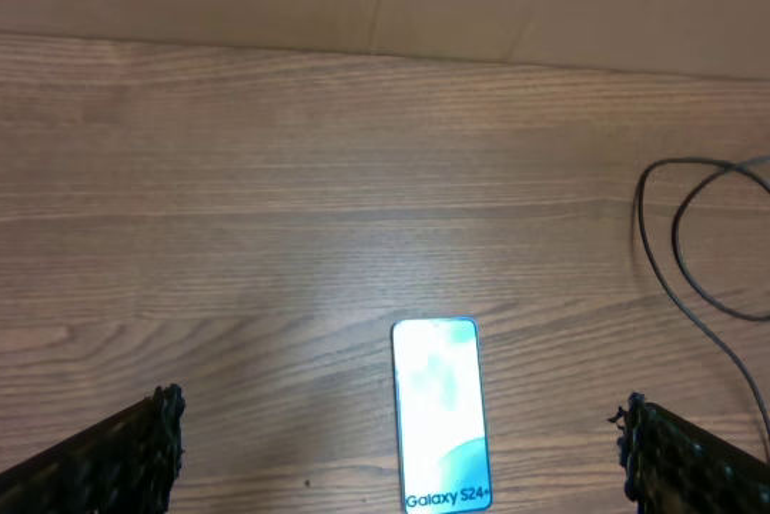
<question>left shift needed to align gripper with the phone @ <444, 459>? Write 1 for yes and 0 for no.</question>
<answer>0</answer>
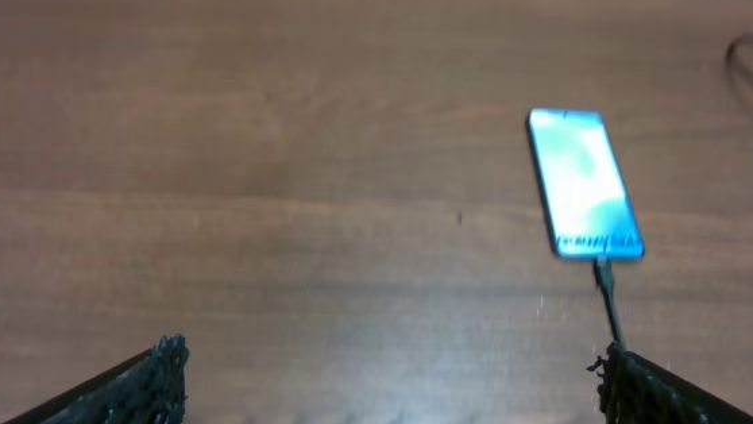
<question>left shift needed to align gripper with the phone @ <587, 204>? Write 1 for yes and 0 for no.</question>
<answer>0</answer>
